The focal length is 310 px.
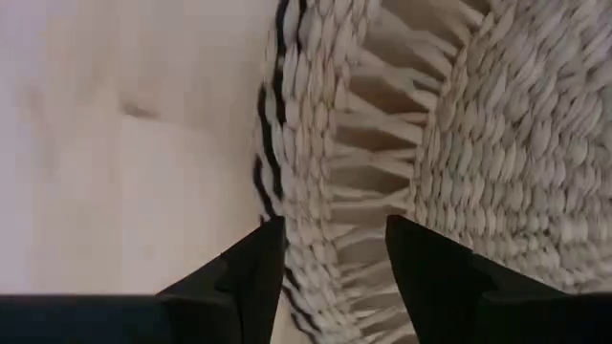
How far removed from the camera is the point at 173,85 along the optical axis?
5.10 inches

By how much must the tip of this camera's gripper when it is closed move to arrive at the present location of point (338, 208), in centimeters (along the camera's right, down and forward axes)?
(0.3, -0.5, 1.9)

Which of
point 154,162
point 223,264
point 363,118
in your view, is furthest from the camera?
point 154,162

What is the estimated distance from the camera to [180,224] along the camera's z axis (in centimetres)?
15.0

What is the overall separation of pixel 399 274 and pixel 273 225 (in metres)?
0.041

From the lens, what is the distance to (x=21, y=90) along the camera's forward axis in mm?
126

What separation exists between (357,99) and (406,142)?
27 millimetres

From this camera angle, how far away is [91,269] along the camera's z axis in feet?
0.507

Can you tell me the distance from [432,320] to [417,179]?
0.063m

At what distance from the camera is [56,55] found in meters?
0.123

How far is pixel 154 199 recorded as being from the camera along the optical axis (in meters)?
0.145

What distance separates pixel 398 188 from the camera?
5.02 inches

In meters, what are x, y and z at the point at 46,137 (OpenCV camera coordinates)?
(-0.113, -0.017, 0.133)

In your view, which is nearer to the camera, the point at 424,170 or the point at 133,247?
the point at 424,170

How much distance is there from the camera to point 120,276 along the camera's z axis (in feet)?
0.515

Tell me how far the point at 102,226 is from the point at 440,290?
0.494ft

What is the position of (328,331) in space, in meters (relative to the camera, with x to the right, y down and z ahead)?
(0.010, 0.079, 0.156)

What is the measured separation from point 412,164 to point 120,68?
0.125 m

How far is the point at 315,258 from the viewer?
0.137 metres

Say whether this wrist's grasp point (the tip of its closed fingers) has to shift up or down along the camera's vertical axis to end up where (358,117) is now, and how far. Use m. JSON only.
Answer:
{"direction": "up", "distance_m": 0.041}

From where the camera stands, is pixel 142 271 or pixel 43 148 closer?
pixel 43 148

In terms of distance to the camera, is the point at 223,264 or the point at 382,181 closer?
the point at 223,264

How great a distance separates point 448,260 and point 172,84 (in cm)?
12.1

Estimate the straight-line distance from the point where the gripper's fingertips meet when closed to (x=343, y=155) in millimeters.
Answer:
29

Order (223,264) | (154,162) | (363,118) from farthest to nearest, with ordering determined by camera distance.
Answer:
1. (154,162)
2. (363,118)
3. (223,264)

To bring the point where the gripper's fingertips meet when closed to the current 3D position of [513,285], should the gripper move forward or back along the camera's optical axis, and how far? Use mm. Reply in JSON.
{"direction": "back", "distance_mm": 50}

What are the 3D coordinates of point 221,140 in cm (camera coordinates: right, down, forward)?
(-3.9, -1.5, 13.8)
